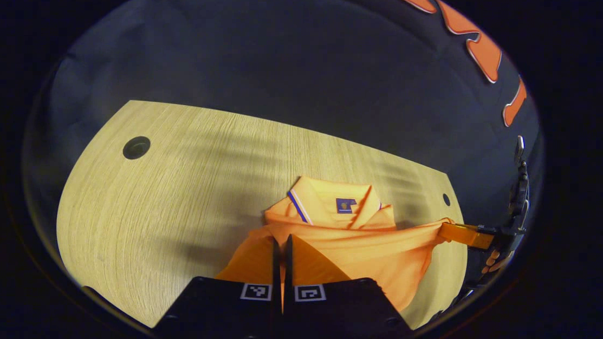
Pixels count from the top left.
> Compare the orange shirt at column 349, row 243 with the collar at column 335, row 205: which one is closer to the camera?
the orange shirt
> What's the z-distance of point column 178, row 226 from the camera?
174 mm
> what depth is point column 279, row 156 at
306 mm
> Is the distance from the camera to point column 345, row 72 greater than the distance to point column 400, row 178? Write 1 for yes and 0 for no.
0
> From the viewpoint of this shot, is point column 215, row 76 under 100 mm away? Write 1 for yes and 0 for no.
0
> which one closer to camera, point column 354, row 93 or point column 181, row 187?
point column 181, row 187
